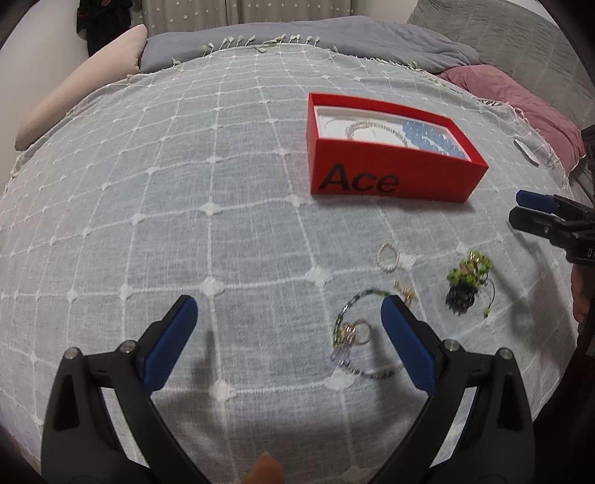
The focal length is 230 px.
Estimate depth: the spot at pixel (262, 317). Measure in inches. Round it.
It's roughly 5 in from the lens.
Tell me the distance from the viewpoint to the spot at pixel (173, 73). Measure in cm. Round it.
It's roughly 46 cm from the lens.
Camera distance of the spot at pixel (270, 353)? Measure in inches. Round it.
5 in or so.
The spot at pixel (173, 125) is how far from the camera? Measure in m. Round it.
The spot at pixel (173, 125) sits about 0.27 m away.
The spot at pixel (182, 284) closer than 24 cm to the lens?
Yes
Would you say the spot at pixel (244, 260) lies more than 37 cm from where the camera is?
No
